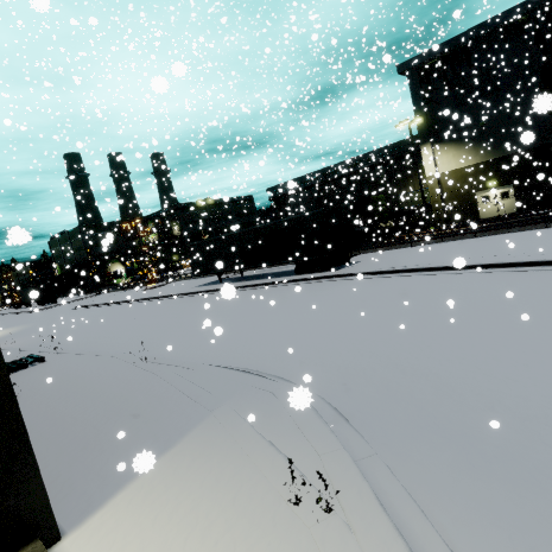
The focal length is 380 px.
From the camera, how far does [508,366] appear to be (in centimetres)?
632

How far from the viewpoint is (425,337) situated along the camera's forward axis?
28.2ft

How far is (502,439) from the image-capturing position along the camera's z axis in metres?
4.56

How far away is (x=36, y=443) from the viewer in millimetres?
7388

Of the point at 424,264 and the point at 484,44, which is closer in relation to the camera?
the point at 424,264

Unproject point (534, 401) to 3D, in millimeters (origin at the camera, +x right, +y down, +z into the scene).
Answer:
(3586, 1746, 5152)

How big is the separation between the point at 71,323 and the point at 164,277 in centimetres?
3532

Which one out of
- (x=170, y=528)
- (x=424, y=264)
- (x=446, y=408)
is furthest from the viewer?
(x=424, y=264)

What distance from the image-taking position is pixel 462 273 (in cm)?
1430

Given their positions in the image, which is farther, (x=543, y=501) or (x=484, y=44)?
(x=484, y=44)

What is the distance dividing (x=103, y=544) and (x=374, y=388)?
14.7 ft

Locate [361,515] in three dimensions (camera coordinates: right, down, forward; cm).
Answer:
(81, 227, 359)

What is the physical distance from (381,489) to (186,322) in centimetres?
1503

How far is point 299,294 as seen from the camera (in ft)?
60.0

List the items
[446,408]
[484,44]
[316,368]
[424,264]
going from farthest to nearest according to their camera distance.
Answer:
[484,44]
[424,264]
[316,368]
[446,408]

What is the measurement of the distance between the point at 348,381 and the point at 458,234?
67.6ft

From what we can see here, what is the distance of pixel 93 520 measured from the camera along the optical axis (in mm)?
4601

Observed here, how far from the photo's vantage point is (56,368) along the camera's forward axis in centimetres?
1366

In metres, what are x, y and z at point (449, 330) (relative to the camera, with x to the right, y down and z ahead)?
(4.01, 1.27, 8.65)

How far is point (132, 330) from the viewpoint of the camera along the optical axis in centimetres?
1959

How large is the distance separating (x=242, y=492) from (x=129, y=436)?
3075 millimetres

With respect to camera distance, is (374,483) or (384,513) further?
(374,483)

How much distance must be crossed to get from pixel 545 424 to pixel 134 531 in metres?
5.01
